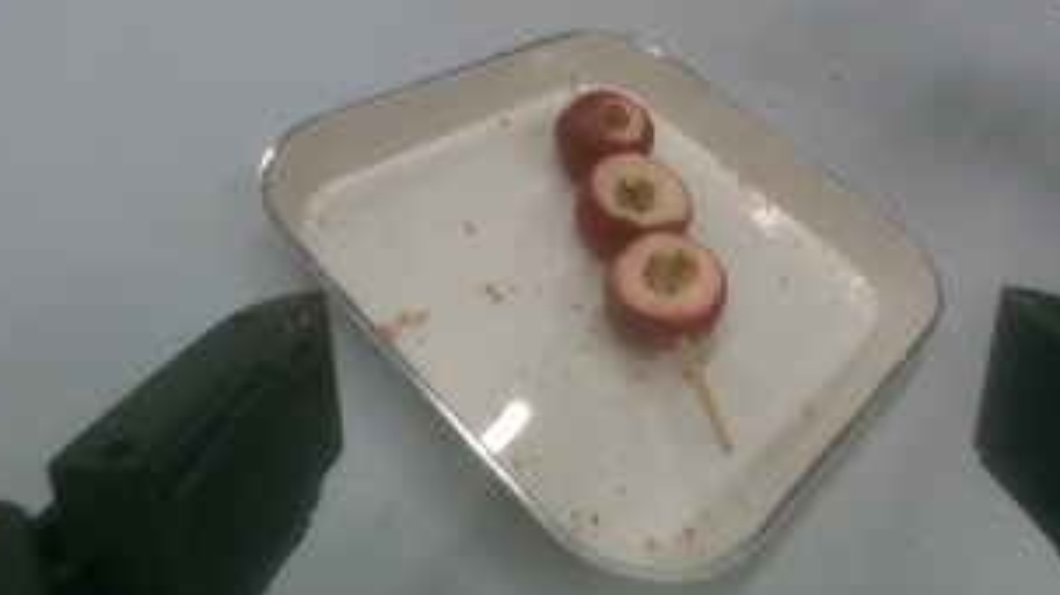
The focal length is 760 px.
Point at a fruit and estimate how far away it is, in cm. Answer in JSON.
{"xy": [631, 197], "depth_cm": 21.9}
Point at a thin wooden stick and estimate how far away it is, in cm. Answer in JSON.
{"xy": [683, 344], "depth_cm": 18.4}
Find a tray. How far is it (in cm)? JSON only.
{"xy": [418, 187], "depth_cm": 21.6}
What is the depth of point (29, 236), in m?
0.18
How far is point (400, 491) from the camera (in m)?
0.16
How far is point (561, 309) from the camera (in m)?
0.20
